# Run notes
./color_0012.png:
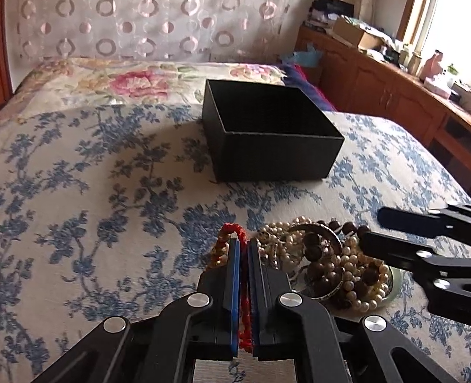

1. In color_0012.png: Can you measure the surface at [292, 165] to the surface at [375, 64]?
156.7cm.
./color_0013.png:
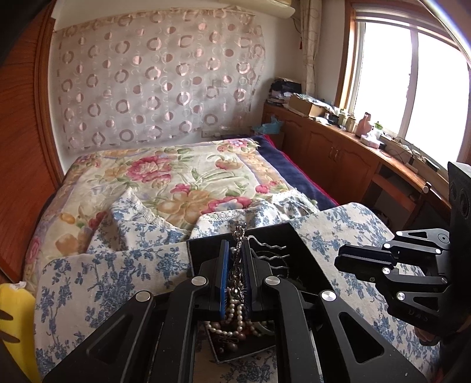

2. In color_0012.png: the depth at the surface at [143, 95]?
98.4cm.
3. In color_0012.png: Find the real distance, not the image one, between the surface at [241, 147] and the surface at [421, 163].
34.0cm.
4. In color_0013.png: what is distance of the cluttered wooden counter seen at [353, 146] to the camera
110.0cm.
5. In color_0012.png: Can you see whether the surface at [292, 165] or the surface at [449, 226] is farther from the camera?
The surface at [292, 165].
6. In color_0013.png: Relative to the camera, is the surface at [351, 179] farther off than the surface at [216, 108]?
No.
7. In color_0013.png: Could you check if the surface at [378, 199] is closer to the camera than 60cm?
No.
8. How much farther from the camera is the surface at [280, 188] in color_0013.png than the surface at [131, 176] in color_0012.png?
64.7cm.
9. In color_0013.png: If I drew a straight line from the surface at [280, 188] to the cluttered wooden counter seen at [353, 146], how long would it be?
76.7cm.
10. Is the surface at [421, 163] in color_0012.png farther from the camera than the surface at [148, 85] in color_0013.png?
No.
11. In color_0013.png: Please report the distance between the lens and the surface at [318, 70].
150.6cm.
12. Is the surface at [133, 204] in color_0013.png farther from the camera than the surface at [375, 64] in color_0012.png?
No.
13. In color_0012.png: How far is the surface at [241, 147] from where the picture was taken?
23.6cm.
